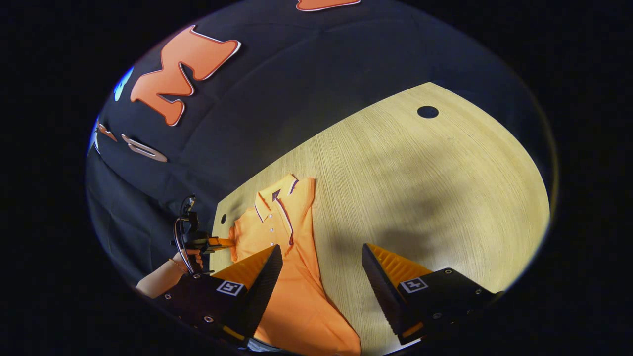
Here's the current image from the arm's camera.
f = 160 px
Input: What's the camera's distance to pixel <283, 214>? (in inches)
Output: 14.2in.
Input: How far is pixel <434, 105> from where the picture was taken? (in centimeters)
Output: 26.8cm.
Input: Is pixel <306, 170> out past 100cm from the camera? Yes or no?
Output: No.
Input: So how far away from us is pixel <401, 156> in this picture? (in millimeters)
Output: 272mm.
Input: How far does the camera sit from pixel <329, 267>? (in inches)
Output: 9.5in.
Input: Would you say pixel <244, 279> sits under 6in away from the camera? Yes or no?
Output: Yes.
